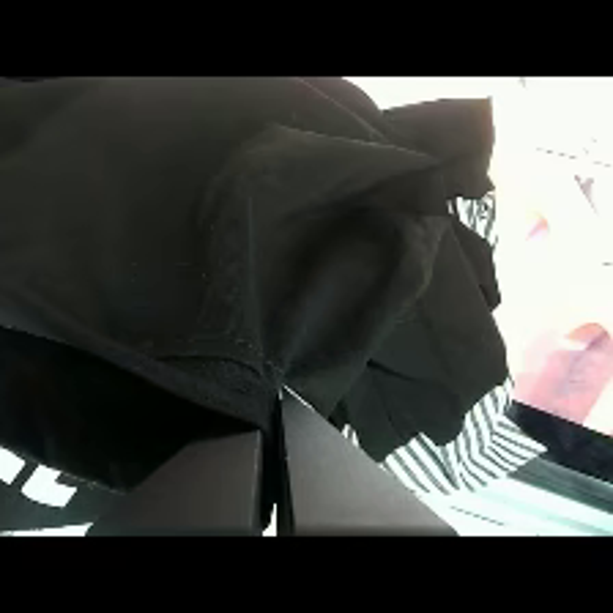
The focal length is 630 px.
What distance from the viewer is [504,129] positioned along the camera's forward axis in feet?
1.356

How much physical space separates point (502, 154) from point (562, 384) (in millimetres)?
177

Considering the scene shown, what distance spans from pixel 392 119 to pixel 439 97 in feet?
0.115

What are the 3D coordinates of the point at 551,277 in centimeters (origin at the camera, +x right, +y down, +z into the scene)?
(20.1, -4.4, 44.3)

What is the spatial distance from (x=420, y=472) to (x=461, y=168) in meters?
0.210

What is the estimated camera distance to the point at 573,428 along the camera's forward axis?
48.7 centimetres

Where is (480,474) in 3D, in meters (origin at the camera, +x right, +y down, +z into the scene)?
(0.156, 0.099, 0.458)

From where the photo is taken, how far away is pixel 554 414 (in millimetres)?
484

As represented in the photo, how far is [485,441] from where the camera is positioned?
44.8cm

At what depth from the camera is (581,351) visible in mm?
460

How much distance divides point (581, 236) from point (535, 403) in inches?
4.99

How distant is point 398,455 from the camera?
44.3cm

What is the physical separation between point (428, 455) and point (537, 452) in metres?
0.076

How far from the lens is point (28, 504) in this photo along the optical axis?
460mm

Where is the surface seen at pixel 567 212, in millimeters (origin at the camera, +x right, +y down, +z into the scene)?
(206, -87, 429)

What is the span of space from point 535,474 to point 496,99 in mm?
283

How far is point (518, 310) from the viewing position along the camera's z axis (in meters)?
0.448

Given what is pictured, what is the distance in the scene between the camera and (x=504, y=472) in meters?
0.457
